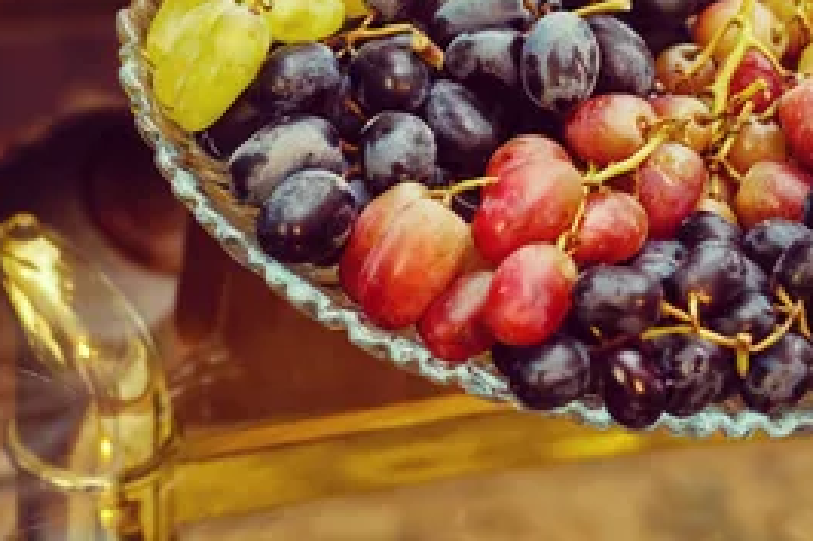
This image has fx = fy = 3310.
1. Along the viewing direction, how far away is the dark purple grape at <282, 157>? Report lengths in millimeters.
1024 millimeters
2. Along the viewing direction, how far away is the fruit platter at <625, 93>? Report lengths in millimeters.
1052 millimeters
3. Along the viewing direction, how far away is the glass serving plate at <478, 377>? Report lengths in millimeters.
1002 millimeters
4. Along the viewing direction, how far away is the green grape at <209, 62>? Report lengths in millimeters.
1043 millimeters
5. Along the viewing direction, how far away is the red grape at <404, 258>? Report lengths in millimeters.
999 millimeters
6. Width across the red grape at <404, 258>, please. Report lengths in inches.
1.3 inches
